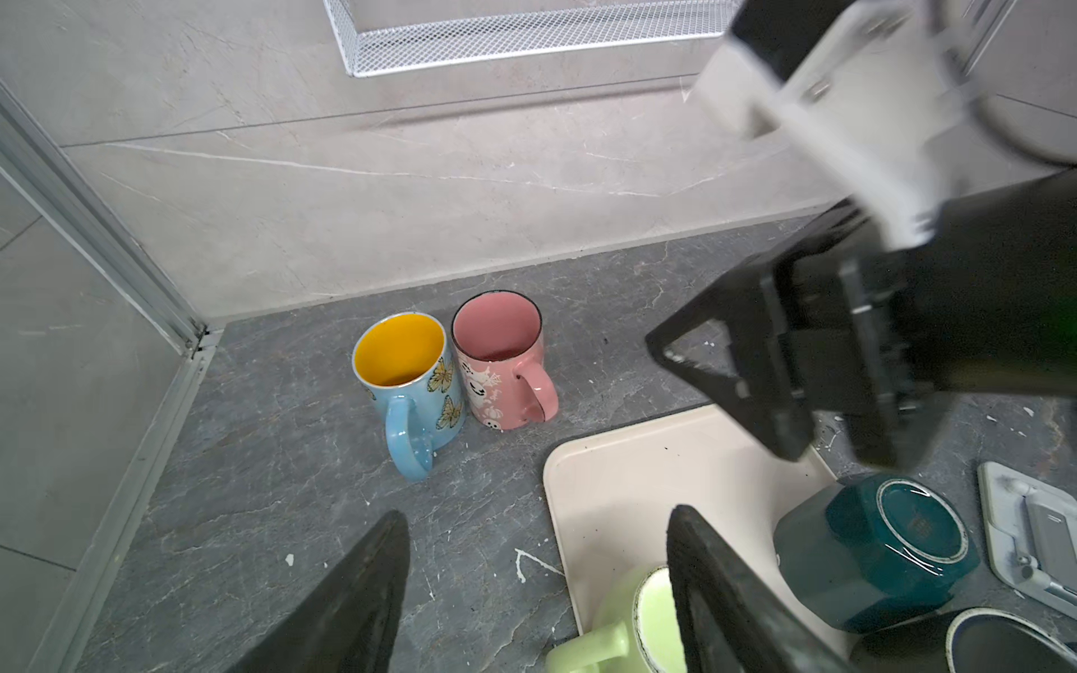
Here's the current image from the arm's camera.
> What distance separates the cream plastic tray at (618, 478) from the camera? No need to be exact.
about 37 centimeters
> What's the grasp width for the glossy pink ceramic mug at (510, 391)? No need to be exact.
about 8 centimeters
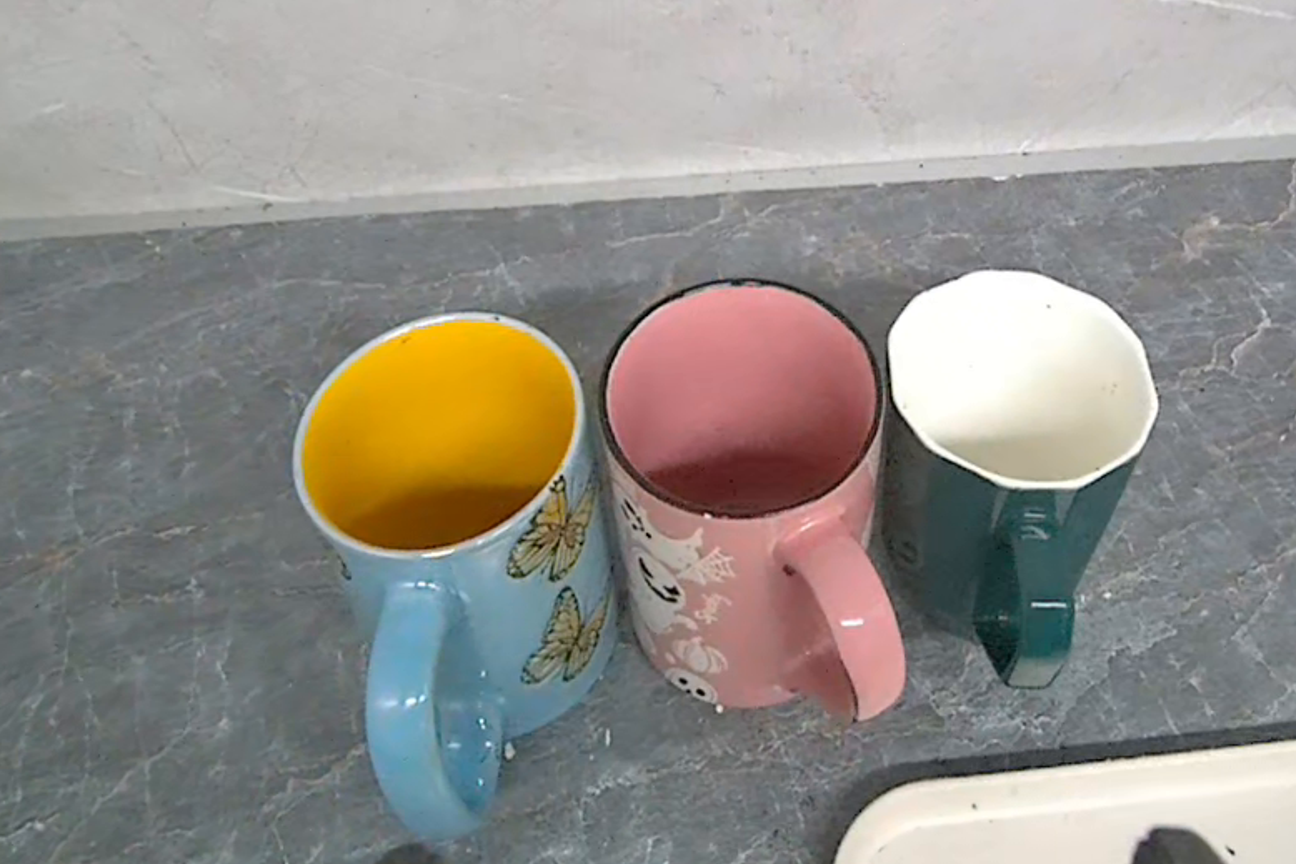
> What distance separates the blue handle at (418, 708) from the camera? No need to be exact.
about 29 centimeters
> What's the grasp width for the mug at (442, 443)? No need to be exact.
about 7 centimeters
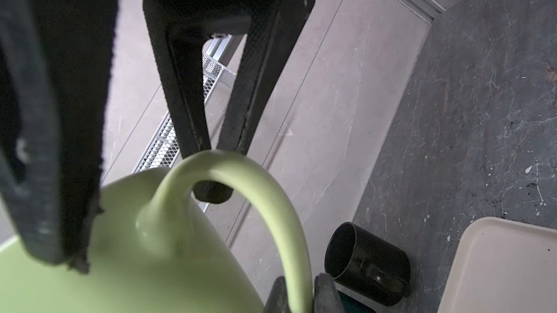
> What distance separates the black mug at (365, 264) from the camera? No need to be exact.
about 37 centimeters
